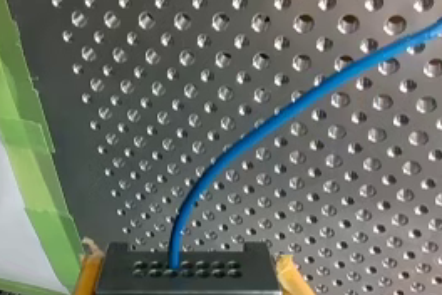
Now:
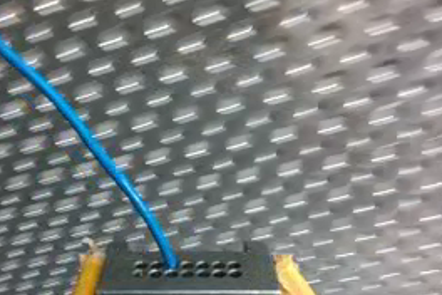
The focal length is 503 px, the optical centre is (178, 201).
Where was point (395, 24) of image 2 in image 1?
out of view
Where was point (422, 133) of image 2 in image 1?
out of view
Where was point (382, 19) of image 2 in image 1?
out of view
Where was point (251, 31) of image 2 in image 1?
out of view
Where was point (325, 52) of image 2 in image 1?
out of view
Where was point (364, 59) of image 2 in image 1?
out of view
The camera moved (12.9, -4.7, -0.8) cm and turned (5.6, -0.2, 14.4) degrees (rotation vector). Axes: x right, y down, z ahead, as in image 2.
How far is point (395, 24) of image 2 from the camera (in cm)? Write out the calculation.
Same point in image 1: out of view, so can't triangulate
Depth by eye ≈ 18.5 cm
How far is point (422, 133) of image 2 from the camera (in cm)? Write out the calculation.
Same point in image 1: out of view, so can't triangulate
Depth by eye ≈ 21.3 cm
